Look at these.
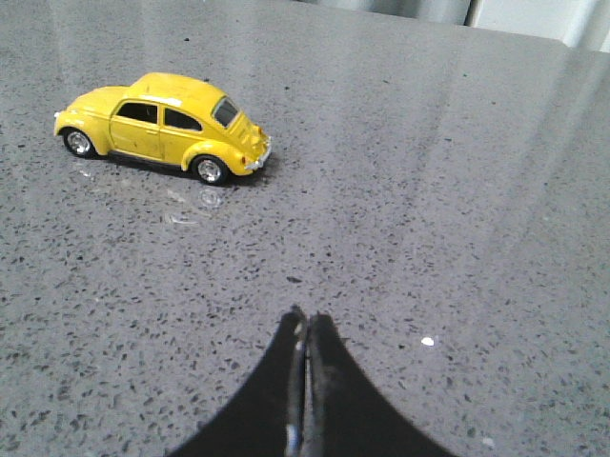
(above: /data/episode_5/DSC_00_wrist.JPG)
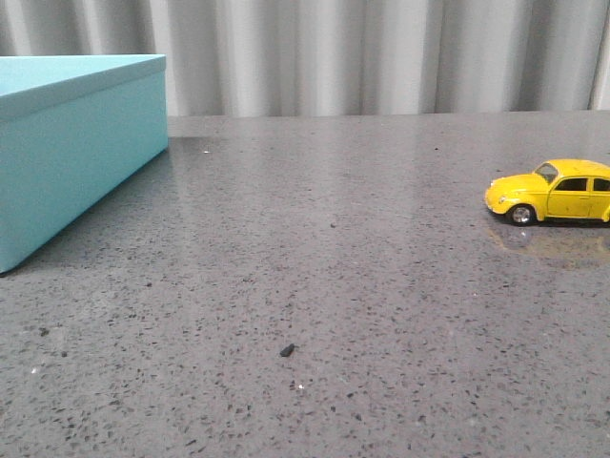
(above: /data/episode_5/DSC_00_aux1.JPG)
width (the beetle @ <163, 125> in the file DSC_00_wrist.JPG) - 47 millimetres
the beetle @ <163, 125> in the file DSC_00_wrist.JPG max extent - 104 millimetres
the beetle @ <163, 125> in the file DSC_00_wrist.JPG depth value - 230 millimetres
